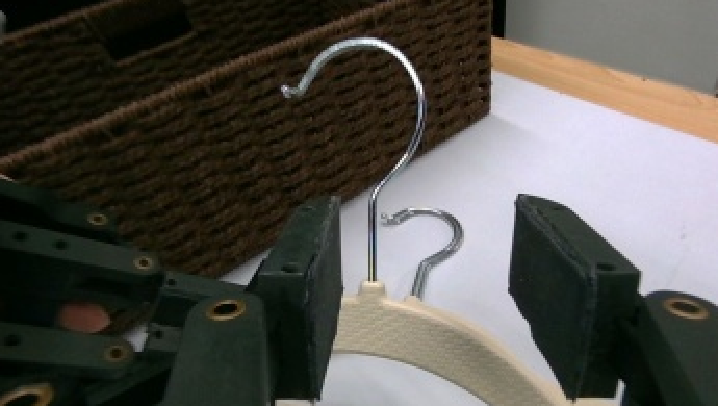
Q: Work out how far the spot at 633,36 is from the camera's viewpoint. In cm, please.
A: ~124.1 centimetres.
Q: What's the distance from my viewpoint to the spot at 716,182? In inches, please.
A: ~10.7 inches.
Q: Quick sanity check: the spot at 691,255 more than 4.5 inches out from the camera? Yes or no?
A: Yes.
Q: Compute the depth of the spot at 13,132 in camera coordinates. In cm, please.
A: ~41.7 centimetres.
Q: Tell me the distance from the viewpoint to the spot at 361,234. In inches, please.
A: ~12.0 inches.
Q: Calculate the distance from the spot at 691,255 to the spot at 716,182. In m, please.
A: ~0.070 metres.
